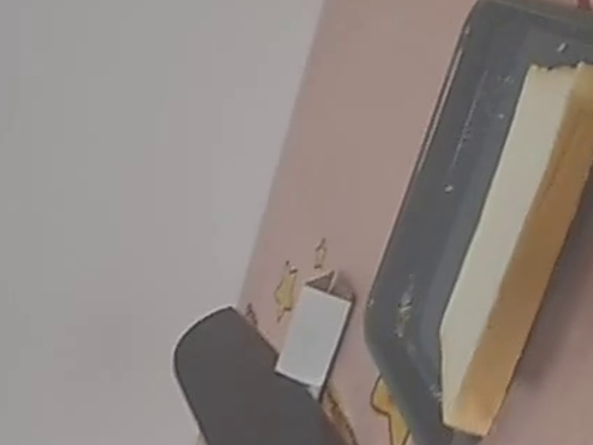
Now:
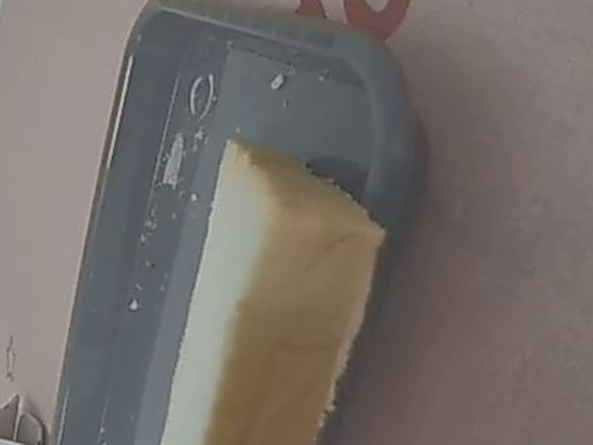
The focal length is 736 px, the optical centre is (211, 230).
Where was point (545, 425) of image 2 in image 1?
out of view
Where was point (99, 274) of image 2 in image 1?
[429, 166]
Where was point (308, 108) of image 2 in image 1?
[578, 61]
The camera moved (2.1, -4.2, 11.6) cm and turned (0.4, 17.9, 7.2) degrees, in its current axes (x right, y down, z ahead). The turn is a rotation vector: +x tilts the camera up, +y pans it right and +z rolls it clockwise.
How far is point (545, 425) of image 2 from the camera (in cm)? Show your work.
In image 1: out of view, so can't triangulate
Depth ≈ 8.4 cm
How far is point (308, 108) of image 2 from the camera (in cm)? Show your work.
In image 1: (578, 61)
Lens distortion: too large to triangulate
Depth ≈ 12.9 cm
